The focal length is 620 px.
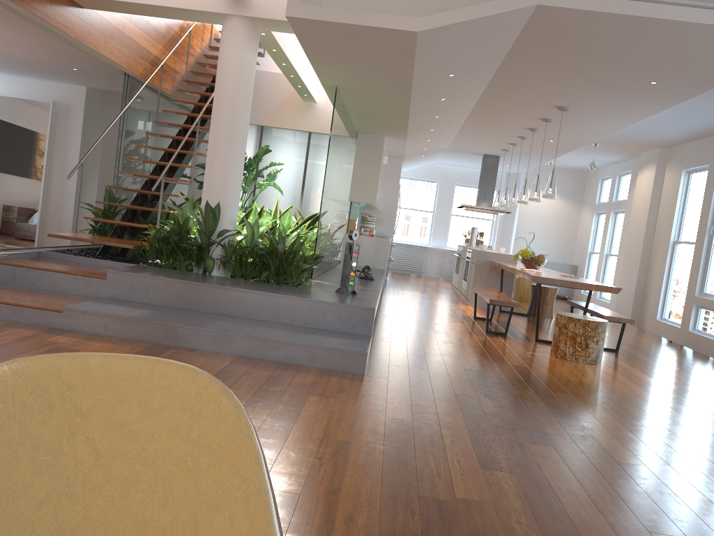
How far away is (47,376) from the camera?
0.89 metres

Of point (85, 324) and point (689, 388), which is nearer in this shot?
point (85, 324)

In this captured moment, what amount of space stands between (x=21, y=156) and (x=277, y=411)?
733cm

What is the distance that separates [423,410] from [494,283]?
19.4 feet

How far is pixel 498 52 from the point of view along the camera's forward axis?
4.99 meters

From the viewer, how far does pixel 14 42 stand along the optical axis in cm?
638

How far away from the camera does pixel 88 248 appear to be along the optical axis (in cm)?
623

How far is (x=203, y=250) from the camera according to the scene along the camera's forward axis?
17.5 feet

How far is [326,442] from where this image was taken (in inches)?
109

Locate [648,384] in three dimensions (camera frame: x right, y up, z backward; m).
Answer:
(2.39, -0.96, -5.07)

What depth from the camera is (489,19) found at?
4.06 m

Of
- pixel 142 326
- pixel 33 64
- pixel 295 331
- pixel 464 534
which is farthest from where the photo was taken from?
pixel 33 64

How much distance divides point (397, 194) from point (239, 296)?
7.03m

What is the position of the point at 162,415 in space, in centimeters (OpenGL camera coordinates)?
(-29, -22, -93)

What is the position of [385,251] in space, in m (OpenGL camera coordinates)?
(0.41, 0.24, -8.96)

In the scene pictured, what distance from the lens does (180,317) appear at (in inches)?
174

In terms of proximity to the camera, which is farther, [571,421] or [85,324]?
[85,324]

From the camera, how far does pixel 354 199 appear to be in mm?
8937

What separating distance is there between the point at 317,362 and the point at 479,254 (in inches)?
215

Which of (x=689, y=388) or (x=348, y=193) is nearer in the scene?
(x=689, y=388)

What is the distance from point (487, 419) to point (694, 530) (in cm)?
125

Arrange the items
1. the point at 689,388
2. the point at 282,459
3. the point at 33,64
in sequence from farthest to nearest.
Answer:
1. the point at 33,64
2. the point at 689,388
3. the point at 282,459

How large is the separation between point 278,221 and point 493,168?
5.77 m
